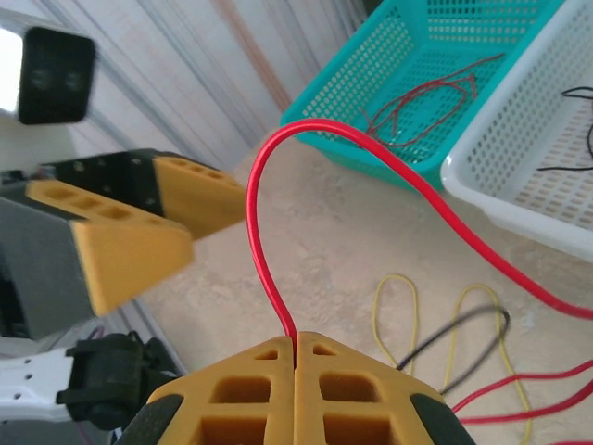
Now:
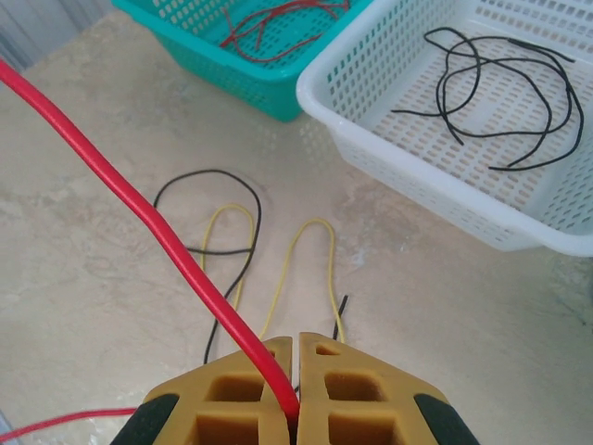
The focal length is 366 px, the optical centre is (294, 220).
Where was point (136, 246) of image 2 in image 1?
[318, 317]
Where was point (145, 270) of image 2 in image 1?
hidden
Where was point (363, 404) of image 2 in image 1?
on the gripper
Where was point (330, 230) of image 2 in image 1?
[492, 294]
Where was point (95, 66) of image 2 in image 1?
[267, 173]
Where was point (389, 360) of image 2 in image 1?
[586, 430]
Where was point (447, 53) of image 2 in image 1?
[591, 100]
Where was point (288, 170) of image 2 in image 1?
[440, 239]
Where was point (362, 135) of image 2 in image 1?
[512, 211]
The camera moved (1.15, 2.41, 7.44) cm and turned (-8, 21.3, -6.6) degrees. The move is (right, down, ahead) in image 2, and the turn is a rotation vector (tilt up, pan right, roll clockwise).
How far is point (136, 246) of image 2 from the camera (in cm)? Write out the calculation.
Same point in image 1: (318, 317)
Lens distortion: small
With the camera's turn undone = (318, 317) rotated by (8, -21.3, 6.6) degrees = (171, 261)
Shift in x = 171 - 136 = 35 px
Pixels from centre = 171 - 294 = -123 px
Depth = (focal length * move right - pixels from centre * move ahead) / shift = (366 * 1.15 - (-123) * 7.44) / 35 = (420.9 - (-915.12)) / 35 = 1336.02 / 35 = 38.2 cm
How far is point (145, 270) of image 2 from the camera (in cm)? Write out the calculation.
Same point in image 1: hidden, so can't triangulate
Depth by eye ~ 36.1 cm
